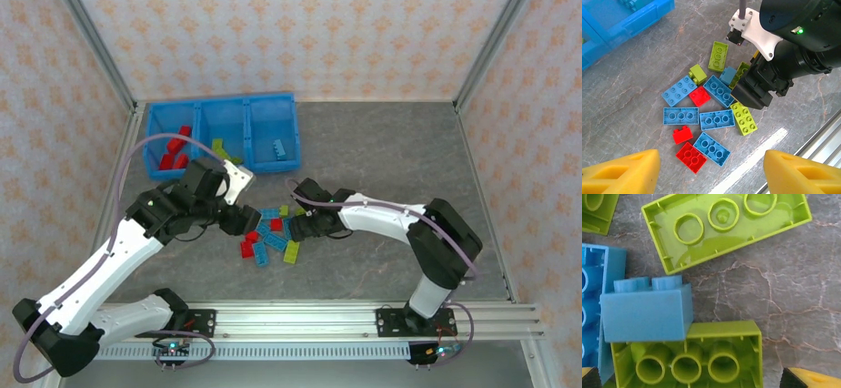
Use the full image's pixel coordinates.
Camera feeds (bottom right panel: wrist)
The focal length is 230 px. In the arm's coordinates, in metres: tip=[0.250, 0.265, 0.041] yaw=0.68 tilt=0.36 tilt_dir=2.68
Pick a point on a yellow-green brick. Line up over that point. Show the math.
Yellow-green brick: pixel (687, 370)
Spot straight below the gripper: (691, 373)
Gap right in the picture ≈ -0.002 m
Gap up in the picture ≈ -0.001 m
Picture right, in the arm's axes = (cos(yaw), sin(yaw)) = (cos(0.68), sin(0.68)) = (0.778, 0.629)
Picture up, in the arm's axes = (-sin(yaw), cos(yaw)) = (-0.629, 0.778)
Move = gap right × picture right + gap up × picture up = -0.002 × (0.778, 0.629) + (-0.001) × (-0.629, 0.778) = (-0.001, -0.002) m
Goal = tip + move = (0.250, 0.265) + (-0.001, -0.002) = (0.249, 0.263) m
Length of the move = √((-0.001)² + (-0.002)²) = 0.002 m
Lined up already (within 0.02 m)? 0.002 < 0.02, so yes
